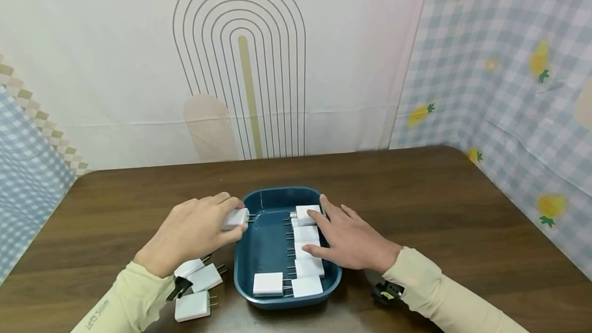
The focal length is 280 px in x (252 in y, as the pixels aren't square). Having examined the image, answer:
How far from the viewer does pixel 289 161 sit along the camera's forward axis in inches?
28.98

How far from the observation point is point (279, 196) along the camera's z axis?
2.090 ft

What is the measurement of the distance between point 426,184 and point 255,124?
1.442 feet

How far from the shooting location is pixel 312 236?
1.690ft

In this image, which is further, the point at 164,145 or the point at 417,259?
the point at 164,145

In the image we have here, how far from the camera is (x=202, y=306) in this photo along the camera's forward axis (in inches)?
16.61

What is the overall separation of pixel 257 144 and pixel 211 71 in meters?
0.22

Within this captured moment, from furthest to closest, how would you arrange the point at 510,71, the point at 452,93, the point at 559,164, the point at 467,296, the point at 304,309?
the point at 452,93 > the point at 510,71 > the point at 559,164 > the point at 304,309 > the point at 467,296

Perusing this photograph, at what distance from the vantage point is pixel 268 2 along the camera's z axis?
0.49m

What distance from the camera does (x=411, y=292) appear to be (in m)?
0.36

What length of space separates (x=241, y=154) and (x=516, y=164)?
2.063 ft

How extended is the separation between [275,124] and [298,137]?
74 millimetres

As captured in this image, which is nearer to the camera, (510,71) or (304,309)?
(304,309)

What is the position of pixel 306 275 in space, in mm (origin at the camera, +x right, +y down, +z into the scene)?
(18, 200, 458)

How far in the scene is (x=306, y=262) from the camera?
0.48m

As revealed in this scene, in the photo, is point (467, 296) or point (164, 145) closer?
point (467, 296)

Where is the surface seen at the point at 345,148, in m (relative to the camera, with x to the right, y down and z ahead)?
(0.135, -0.055, 0.762)

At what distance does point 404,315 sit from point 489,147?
483 millimetres

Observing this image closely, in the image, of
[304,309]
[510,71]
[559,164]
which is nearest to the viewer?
[304,309]

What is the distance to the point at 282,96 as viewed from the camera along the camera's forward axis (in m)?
0.63

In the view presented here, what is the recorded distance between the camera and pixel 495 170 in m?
0.64

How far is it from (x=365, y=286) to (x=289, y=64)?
19.26 inches

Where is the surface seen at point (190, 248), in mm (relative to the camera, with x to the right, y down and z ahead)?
(-138, 119, 363)
